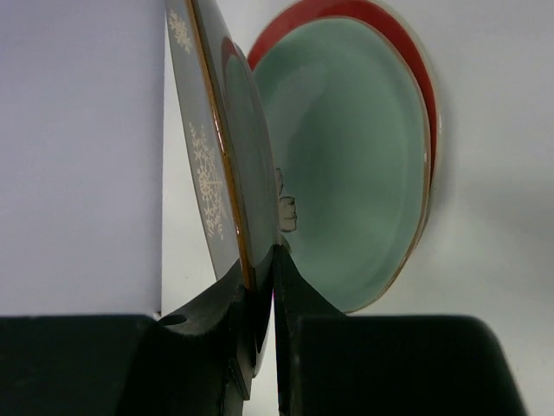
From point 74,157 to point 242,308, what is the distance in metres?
0.509

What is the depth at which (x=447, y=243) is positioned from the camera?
0.615 feet

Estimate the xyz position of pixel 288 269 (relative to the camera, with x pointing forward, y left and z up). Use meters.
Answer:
(0.112, -0.003, -0.019)

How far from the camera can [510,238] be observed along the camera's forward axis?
16.2 cm

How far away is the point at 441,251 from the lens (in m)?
0.191

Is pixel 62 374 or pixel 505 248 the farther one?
pixel 505 248

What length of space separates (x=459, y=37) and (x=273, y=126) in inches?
5.61

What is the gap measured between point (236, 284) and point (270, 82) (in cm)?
20.8

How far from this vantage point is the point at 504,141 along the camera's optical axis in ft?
0.530

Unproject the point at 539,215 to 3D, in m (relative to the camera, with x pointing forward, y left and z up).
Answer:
(0.152, -0.118, -0.002)

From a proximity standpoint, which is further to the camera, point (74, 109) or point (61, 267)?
point (61, 267)

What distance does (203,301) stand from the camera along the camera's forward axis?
0.087m

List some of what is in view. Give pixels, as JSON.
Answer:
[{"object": "red plate", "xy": [407, 60]}]

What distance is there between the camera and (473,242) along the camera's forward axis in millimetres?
176

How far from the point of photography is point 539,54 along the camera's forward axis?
0.148m

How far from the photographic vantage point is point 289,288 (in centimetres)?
9.5

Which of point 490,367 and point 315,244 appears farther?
point 315,244

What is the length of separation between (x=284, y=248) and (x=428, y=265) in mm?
104
